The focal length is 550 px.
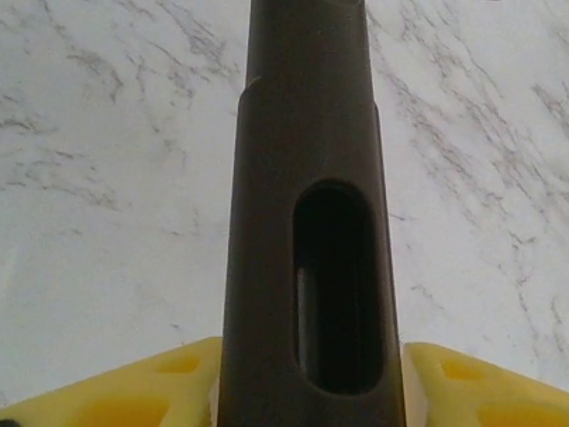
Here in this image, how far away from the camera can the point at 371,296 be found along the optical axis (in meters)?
0.077

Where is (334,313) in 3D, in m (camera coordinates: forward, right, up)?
(0.082, 0.008, -0.015)

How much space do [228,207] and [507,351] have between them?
194mm

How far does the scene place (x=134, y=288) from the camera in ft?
0.715

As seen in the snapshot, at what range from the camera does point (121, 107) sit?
0.237 m

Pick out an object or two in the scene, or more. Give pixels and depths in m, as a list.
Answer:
- dark brown brush handle (311, 285): 0.086 m

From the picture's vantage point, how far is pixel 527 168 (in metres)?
0.394

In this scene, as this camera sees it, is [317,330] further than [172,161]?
No

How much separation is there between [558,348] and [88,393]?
1.151 feet

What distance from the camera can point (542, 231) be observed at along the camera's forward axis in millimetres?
382

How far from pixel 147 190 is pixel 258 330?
0.567ft

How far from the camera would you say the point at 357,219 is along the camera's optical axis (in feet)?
0.262

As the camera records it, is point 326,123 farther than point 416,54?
No

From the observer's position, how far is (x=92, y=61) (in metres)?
0.236

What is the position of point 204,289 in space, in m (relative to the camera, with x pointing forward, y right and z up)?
(0.233, -0.033, -0.031)

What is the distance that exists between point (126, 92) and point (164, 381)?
0.185m

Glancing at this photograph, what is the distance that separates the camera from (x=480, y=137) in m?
0.373
